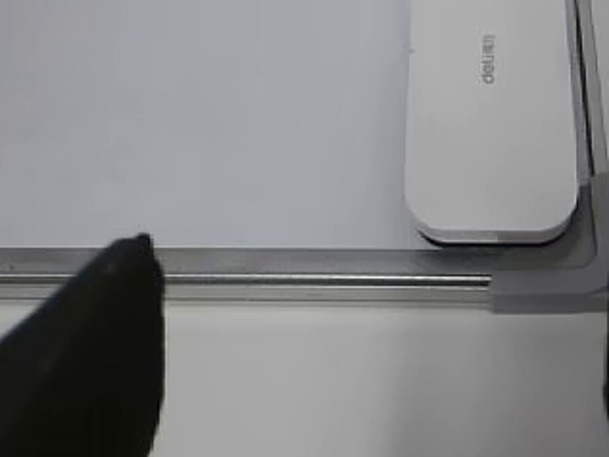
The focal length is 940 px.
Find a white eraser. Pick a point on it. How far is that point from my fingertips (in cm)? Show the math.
Where the fingertips would meet: at (379, 295), depth ≈ 12.1 cm
White eraser: at (488, 118), depth ≈ 34.1 cm
Ahead = object depth - fingertip depth = 34.1 - 12.1 = 22.0 cm
Right of the fingertips ≈ 3.7 cm
Down from the fingertips ≈ -1.8 cm
Distance = sqrt(ahead^2 + right^2 + down^2) = sqrt(22.0^2 + 3.7^2 + (-1.8)^2) = 22.4 cm
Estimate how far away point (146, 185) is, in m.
0.374
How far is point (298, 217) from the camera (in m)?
0.359
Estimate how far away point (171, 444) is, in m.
0.320
